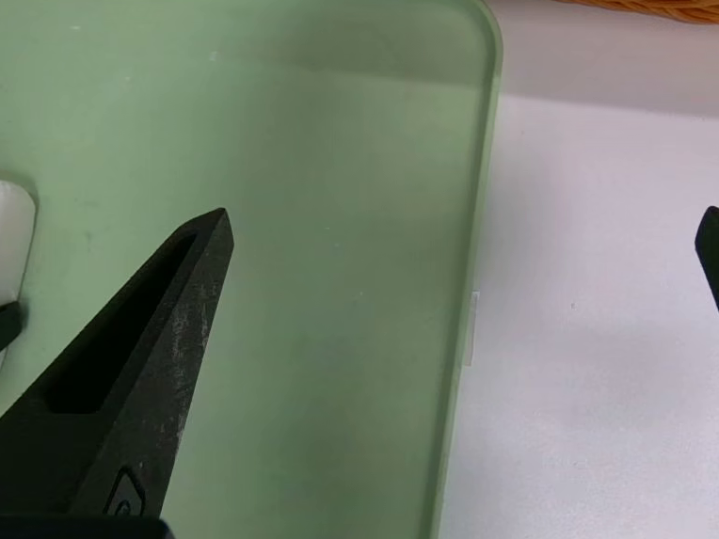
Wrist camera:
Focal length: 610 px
In three-dimensional space, how far apart are pixel x=416, y=225 and pixel x=438, y=116, in millimeters? A rough figure will do. Tell me briefly.
Answer:
A string stretched from pixel x=416, y=225 to pixel x=438, y=116 would measure 48 millimeters.
From the camera, how far is pixel x=416, y=225, in millimeters? A rough figure will do. Tell me briefly.
Answer:
The estimated depth of pixel x=416, y=225 from the camera is 252 millimeters.
How much is the distance from pixel x=341, y=256 to pixel x=612, y=150, in millimeters? A rough figure will do. Tell me briefly.
Answer:
Going straight from pixel x=341, y=256 to pixel x=612, y=150 covers 121 millimeters.
